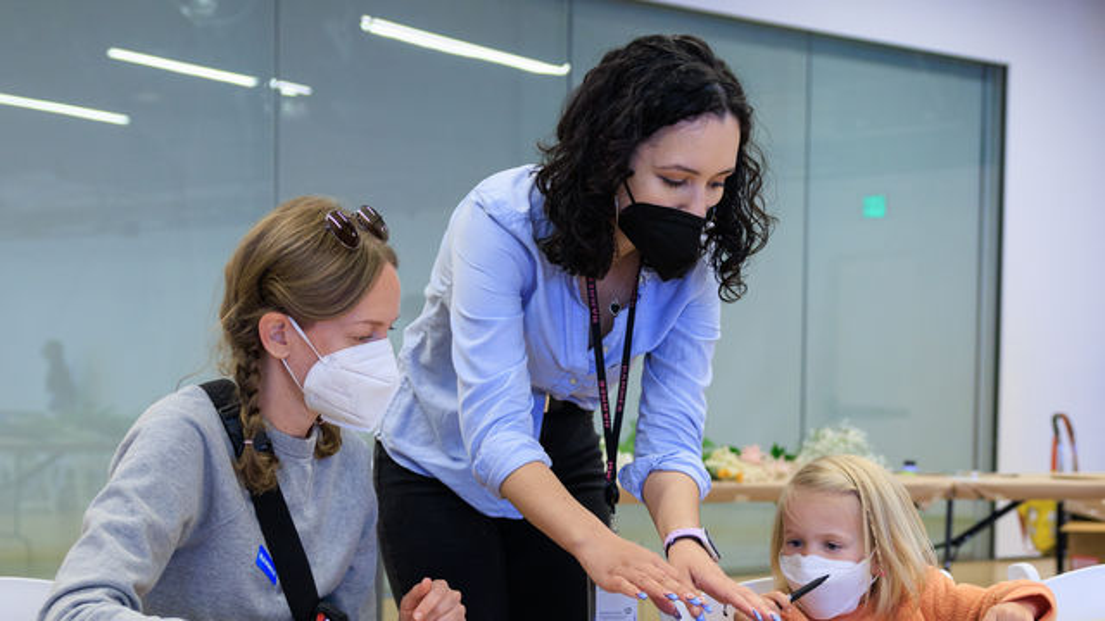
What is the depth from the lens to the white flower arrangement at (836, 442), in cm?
482.0
